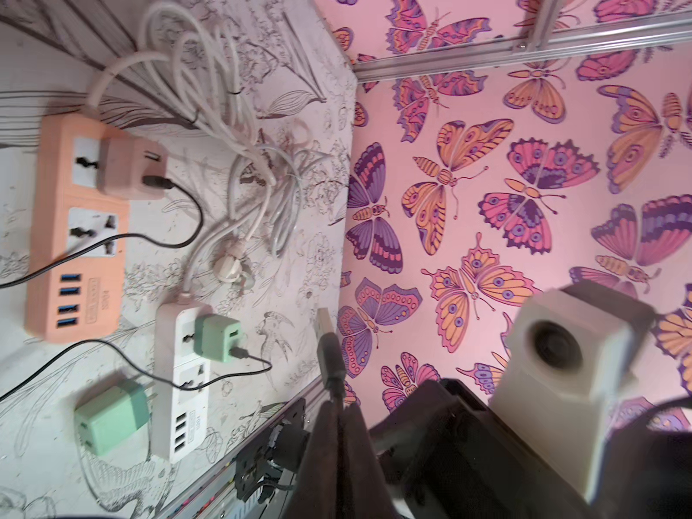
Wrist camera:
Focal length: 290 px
Out of point column 679, row 289 and point column 346, row 412, closest to the camera is point column 346, row 412.
Out of point column 301, row 358 and point column 169, row 410, closest to the camera is point column 169, row 410.
Out of point column 635, row 46 and point column 257, row 284, closest to the camera is point column 257, row 284.
In camera coordinates, point column 376, row 483 has a depth of 6.7 cm.
Point column 679, row 289 and point column 346, row 412 are 77.7 cm apart.
